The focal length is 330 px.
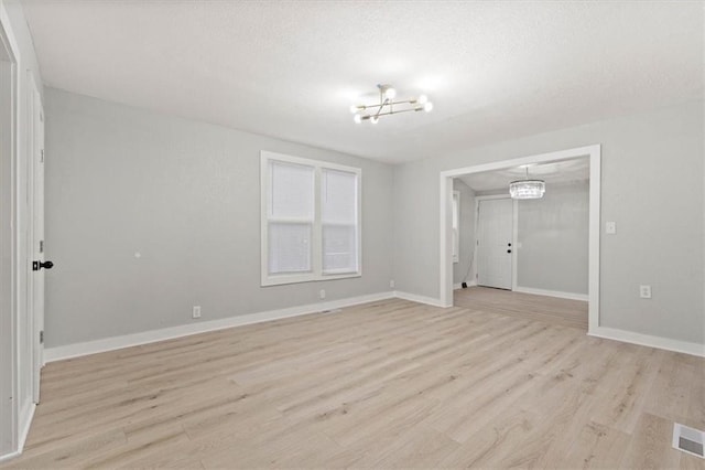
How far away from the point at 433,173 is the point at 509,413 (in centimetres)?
398

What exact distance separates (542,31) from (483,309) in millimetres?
3981

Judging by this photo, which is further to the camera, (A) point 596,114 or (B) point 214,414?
(A) point 596,114

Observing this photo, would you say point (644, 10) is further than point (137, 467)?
Yes

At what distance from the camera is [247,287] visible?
4.18 metres

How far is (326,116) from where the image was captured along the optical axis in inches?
143

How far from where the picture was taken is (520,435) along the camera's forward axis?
1.86m

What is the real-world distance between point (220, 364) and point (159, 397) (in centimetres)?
62

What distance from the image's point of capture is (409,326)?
4.15m

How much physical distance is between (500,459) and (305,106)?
3.22m

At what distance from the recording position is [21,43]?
1.93 meters

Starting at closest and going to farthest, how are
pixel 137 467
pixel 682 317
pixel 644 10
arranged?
pixel 137 467 → pixel 644 10 → pixel 682 317

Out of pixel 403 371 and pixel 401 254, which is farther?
pixel 401 254

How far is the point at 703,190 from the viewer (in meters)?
3.15

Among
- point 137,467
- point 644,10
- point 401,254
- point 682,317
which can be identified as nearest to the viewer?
point 137,467

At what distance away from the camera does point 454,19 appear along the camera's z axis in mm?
1980

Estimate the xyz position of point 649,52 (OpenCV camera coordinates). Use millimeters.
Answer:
(2102, -1291, 2330)

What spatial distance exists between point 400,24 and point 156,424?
2.84 metres

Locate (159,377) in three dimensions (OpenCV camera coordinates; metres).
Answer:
(-1.53, 1.13, 2.61)

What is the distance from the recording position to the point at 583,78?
2.74 m

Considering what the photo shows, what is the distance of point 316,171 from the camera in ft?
16.1

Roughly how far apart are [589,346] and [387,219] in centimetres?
348

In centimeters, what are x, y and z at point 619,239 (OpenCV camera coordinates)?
(294, 5, 362)
